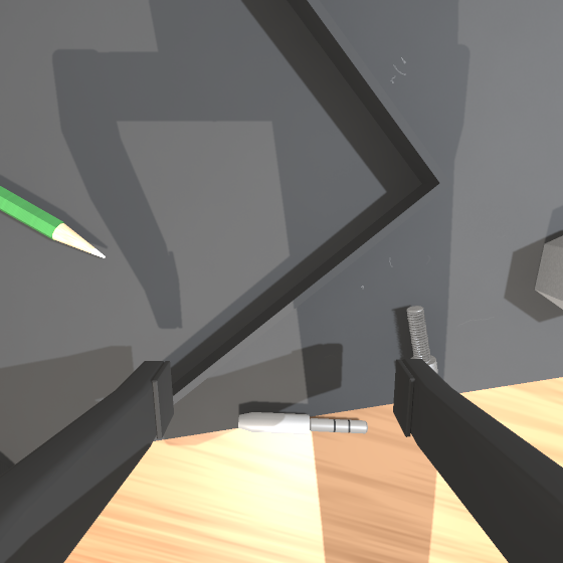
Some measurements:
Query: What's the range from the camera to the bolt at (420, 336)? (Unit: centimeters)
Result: ~18.5 cm
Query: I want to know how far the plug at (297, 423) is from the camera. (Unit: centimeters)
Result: ~19.8 cm
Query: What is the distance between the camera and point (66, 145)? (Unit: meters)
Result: ~0.174 m
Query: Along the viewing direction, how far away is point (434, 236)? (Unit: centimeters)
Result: ~18.4 cm
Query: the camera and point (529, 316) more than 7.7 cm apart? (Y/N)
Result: Y
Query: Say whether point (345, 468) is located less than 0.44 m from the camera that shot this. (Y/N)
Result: Y
